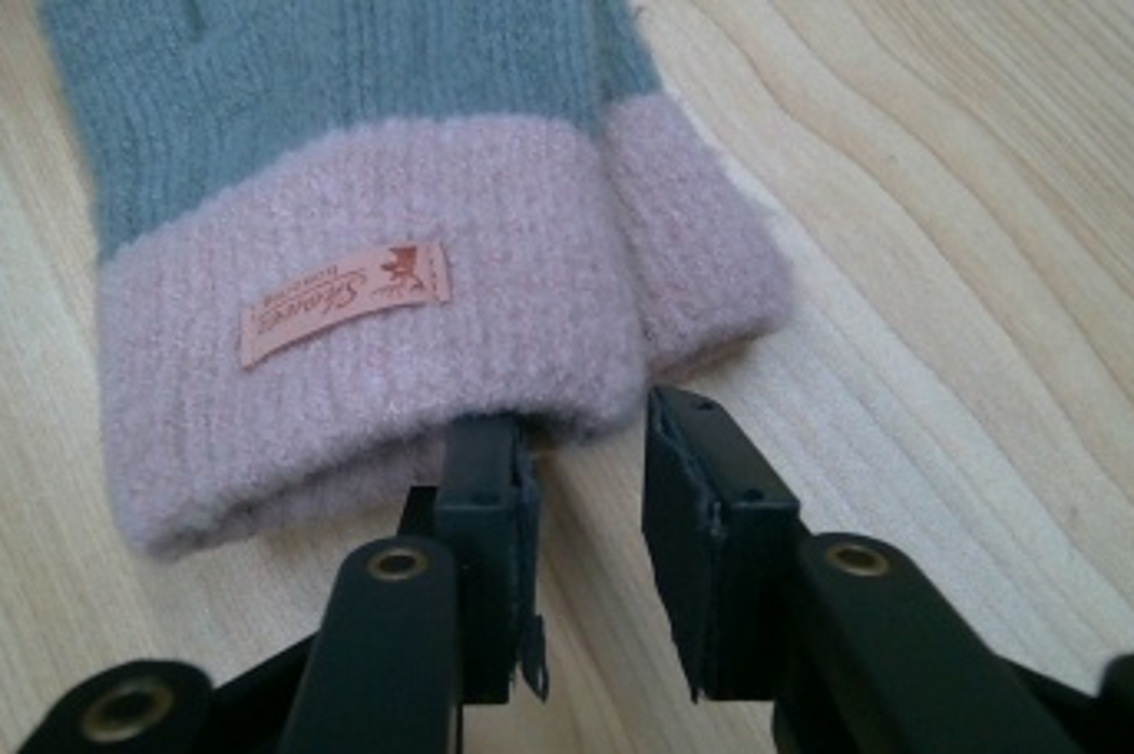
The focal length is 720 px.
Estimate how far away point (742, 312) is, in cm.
12.5
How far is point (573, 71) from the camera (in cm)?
12.5
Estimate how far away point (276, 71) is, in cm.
13.4
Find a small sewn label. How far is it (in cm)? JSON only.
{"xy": [378, 279], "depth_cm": 10.5}
